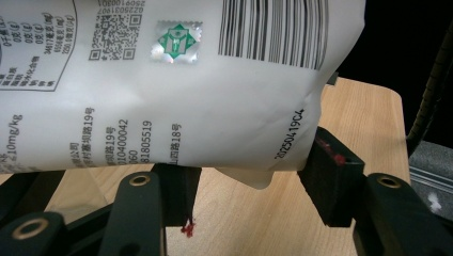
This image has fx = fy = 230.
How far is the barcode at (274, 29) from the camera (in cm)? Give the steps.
True size ≈ 2.8 cm
Edge pixels: (221, 24), (327, 35)
Size in pixels = √((327 − 221)² + (35 − 24)²) = 107 px
Depth = focal length × true size / size in pixels = 230 × 2.8 / 107 = 6.0 cm
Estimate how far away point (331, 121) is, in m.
0.259
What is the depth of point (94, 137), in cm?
5.6
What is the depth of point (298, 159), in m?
0.076
